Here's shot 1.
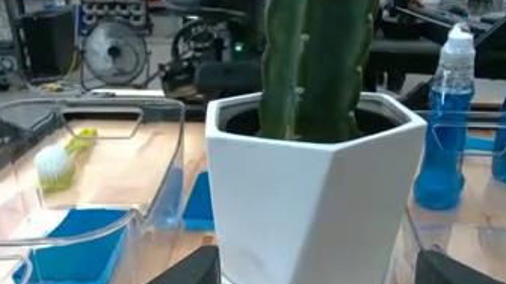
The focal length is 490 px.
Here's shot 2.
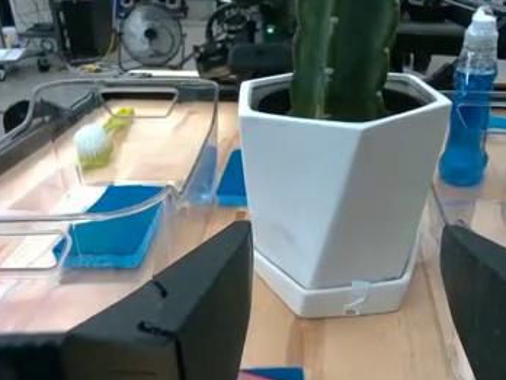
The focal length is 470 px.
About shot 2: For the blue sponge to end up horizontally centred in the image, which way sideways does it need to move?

right

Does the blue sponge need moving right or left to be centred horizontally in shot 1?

right

